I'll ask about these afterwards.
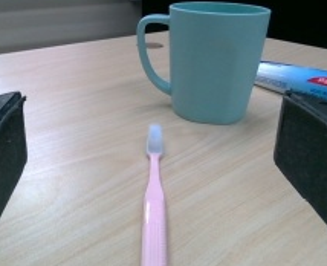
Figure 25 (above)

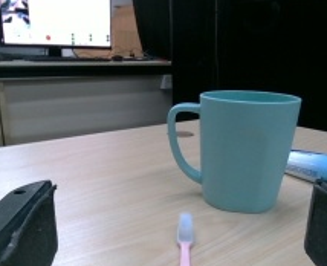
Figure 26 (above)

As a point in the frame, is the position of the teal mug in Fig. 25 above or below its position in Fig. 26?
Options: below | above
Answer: above
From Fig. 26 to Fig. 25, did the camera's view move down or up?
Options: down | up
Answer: down
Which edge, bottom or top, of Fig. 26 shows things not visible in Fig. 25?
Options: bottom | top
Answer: top
